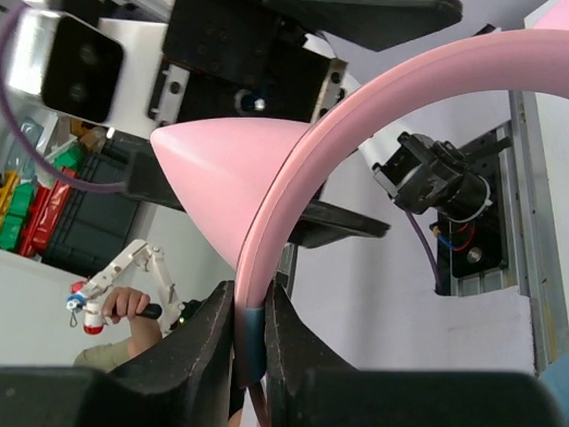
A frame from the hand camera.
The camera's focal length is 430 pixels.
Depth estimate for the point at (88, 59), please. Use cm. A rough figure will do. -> 20 cm
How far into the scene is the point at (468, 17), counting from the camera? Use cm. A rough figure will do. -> 68 cm
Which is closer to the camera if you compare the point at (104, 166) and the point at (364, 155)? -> The point at (364, 155)
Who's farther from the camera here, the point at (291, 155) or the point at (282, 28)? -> The point at (282, 28)
